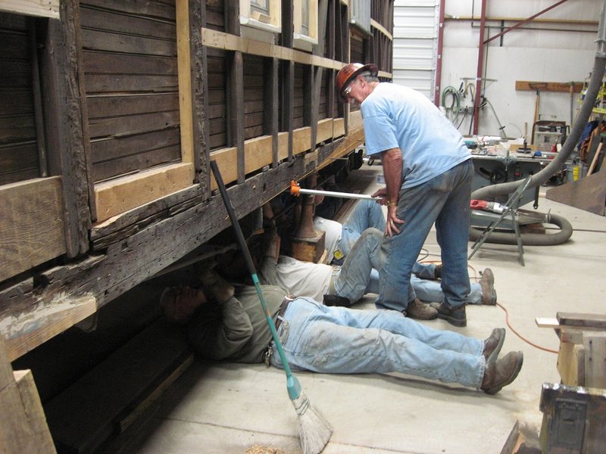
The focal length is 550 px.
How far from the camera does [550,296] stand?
4.93m

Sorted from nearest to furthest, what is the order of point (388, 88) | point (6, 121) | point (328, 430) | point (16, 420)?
point (16, 420) → point (6, 121) → point (328, 430) → point (388, 88)

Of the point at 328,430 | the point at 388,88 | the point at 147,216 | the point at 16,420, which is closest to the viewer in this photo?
the point at 16,420

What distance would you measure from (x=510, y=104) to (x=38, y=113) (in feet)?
46.3

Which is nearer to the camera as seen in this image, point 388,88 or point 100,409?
point 100,409

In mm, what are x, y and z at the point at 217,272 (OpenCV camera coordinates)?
(-644, 341, 4156)

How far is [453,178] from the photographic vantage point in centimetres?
393

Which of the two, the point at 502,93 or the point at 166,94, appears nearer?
the point at 166,94

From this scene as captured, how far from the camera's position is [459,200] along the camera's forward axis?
4.14m

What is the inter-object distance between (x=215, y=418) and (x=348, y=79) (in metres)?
2.56

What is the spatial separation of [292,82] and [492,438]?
2.74m

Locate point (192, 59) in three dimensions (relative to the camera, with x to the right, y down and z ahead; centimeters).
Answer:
(-52, -79, 259)

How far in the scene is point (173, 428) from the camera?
2.96 metres

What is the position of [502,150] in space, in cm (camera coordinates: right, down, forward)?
(275, -106, 757)

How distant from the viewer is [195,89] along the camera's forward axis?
8.63ft

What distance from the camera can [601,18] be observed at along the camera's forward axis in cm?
679

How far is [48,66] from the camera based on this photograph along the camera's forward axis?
170 cm

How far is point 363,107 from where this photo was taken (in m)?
3.90

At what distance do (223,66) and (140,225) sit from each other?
4.14 ft

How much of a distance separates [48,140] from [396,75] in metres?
14.0

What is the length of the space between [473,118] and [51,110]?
13.8 m

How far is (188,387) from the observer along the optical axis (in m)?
3.38

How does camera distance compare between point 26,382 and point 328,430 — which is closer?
point 26,382
